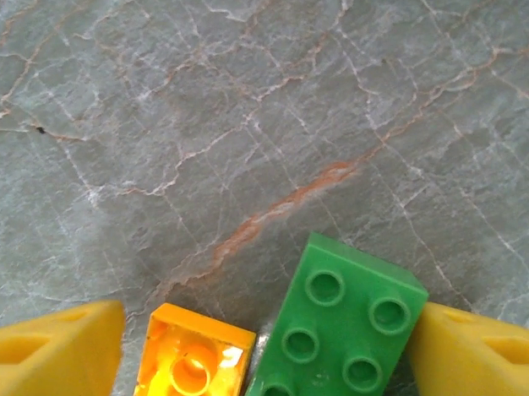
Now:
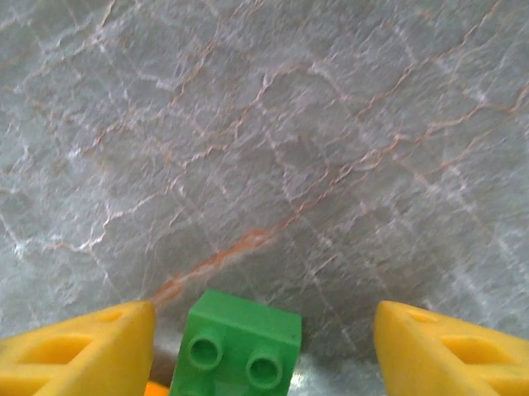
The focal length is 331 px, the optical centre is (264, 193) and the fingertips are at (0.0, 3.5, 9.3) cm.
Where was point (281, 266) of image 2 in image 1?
[367, 199]
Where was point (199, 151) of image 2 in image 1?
[274, 83]
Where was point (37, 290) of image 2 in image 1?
[112, 237]
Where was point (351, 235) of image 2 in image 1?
[444, 163]
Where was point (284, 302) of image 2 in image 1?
[371, 239]
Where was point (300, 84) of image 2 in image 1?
[383, 2]
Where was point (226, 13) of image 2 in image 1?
out of view
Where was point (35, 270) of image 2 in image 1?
[109, 217]
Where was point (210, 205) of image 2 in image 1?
[288, 139]
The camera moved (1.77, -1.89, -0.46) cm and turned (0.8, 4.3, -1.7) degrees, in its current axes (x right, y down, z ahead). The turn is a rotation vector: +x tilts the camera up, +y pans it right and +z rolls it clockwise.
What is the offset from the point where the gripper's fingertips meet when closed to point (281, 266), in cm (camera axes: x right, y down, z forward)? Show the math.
Match in image 1: (367, 199)
Lens distortion: small
With the camera's turn undone = (367, 199) rotated by (-0.8, -4.3, 1.7) degrees = (340, 206)
Disparity in y = 206 - 266 = -60 px
Pixels from centre = 206 - 193 = 13 px
Depth = (focal length * move down - pixels from centre * move ahead) / disparity = (331 * (-1.89) - 13 * (-0.46)) / (-60) = (-625.59 - (-5.98)) / (-60) = -619.61 / (-60) = 10.3 cm
Right of the camera = (x - centre x) * depth / focal length = (281 - 264) * 10.3 / 331 = 0.5 cm
Down from the camera = (y - centre y) * depth / focal length = (266 - 193) * 10.3 / 331 = 2.3 cm
From the fingertips = (right, down, depth) - fingertips = (0.5, 2.3, 10.3) - (0.0, 3.5, 9.3) = (0.5, -1.2, 1.0) cm
Would closing now pinch that exact spot? maybe
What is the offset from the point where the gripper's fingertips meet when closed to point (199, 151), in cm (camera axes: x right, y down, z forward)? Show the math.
Match in image 1: (274, 83)
Lens distortion: small
With the camera's turn undone = (274, 83) rotated by (-0.8, -4.3, 1.7) degrees = (252, 88)
Disparity in y = 88 - 151 = -63 px
Pixels from centre = 88 - 193 = -105 px
Depth = (focal length * move down - pixels from centre * move ahead) / disparity = (331 * (-1.89) - (-105) * (-0.46)) / (-63) = (-625.59 - 48.3) / (-63) = -673.89 / (-63) = 10.7 cm
Right of the camera = (x - centre x) * depth / focal length = (199 - 264) * 10.7 / 331 = -2.1 cm
Down from the camera = (y - centre y) * depth / focal length = (151 - 193) * 10.7 / 331 = -1.4 cm
From the fingertips = (right, down, depth) - fingertips = (-2.1, -1.4, 10.7) - (0.0, 3.5, 9.3) = (-2.1, -4.9, 1.4) cm
Would closing now pinch that exact spot? no
